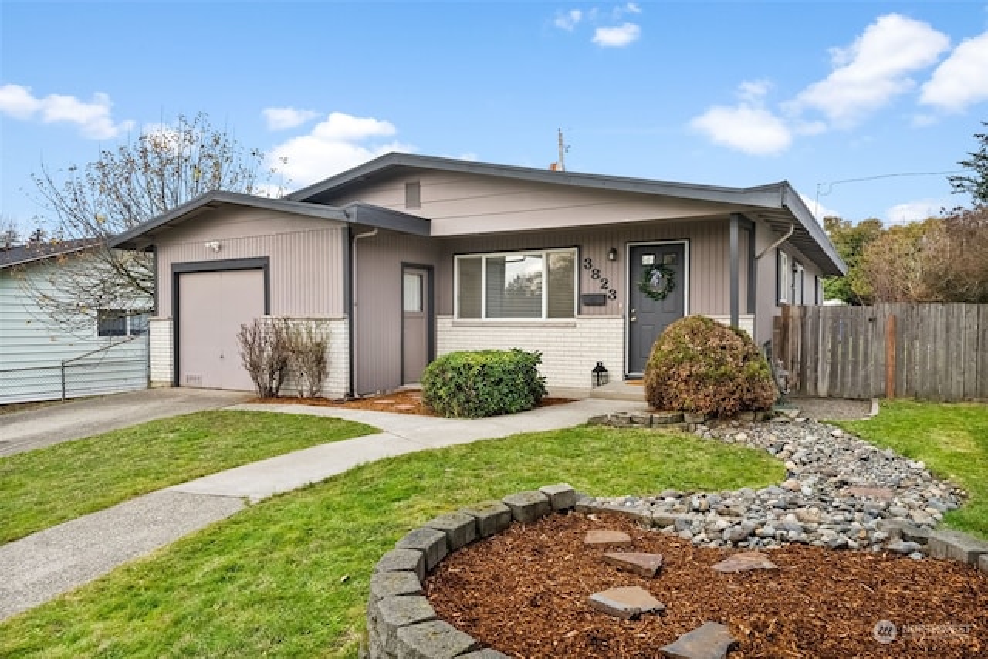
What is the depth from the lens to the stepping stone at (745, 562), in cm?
297.7
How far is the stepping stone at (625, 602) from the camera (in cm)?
248.4
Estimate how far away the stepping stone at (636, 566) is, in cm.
296.9
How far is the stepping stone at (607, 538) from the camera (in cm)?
336.0
